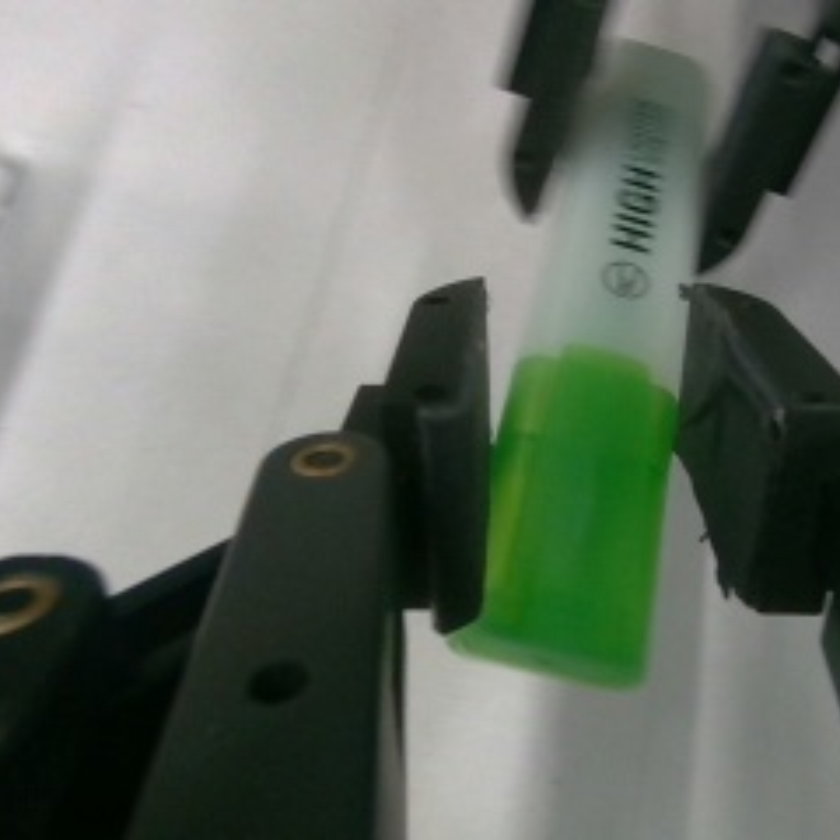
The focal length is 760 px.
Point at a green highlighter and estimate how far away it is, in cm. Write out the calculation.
Pixel: (582, 442)
Endpoints: (525, 344), (675, 377)
Size in pixels = √((675 - 525)² + (377 - 344)²) = 154 px
Physical size ≈ 1.9 cm
Depth = focal length · physical size / size in pixels = 760 · 1.9 / 154 = 9.4 cm
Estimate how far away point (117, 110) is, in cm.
20.1
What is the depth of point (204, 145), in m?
0.197
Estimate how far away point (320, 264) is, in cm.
18.5
